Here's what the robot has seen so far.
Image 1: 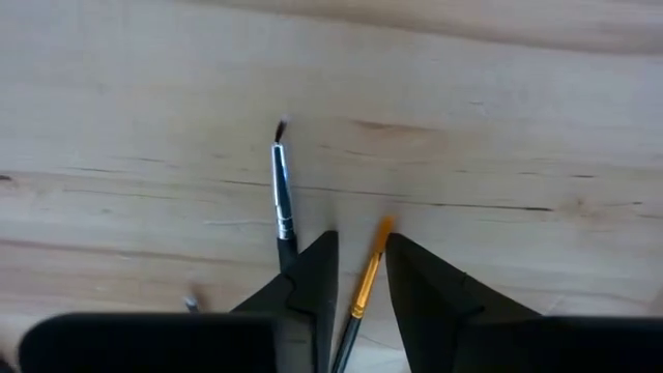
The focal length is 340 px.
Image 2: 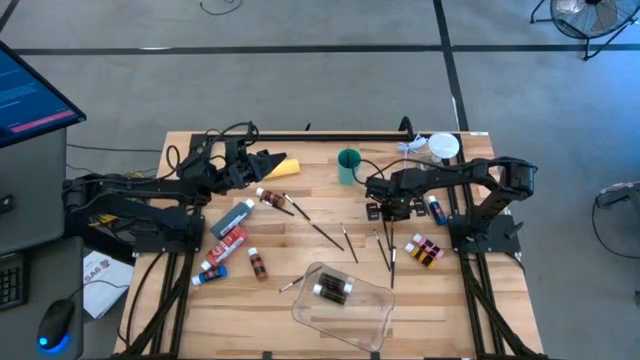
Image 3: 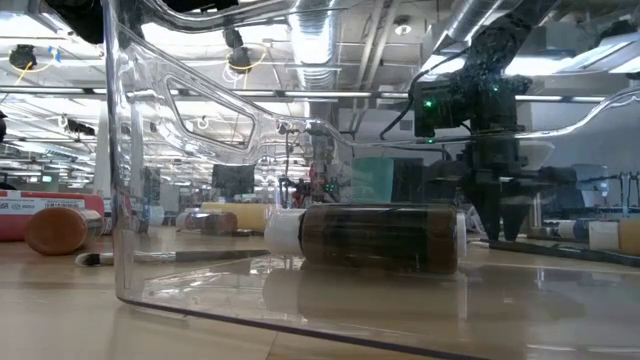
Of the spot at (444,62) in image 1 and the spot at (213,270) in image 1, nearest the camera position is the spot at (444,62) in image 1.
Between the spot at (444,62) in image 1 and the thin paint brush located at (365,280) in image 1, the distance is 73 millimeters.
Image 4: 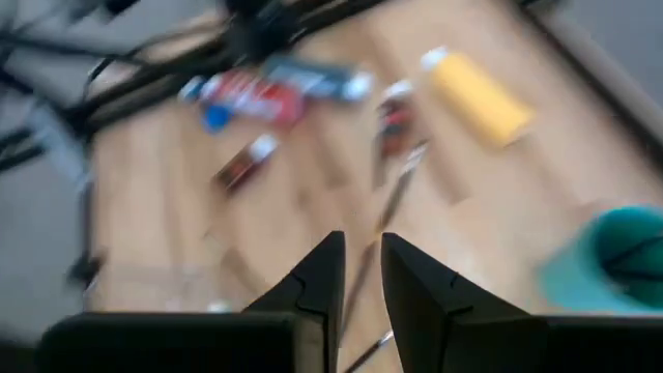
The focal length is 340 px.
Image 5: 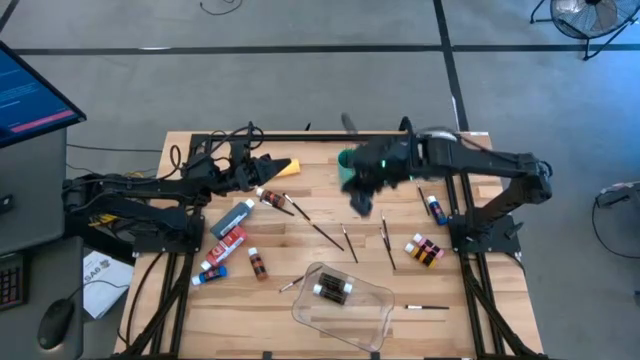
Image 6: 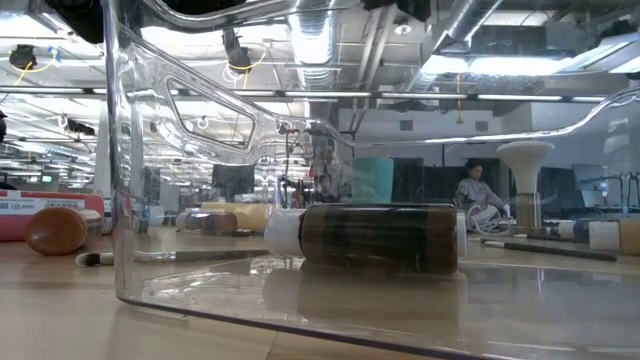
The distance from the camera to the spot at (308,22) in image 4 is 567 millimeters.
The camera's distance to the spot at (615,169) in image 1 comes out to 96 millimeters.
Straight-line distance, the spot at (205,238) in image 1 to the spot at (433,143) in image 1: 78 millimeters.
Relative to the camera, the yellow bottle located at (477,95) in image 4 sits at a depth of 412 millimeters.
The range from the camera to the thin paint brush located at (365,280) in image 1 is 116 millimeters.
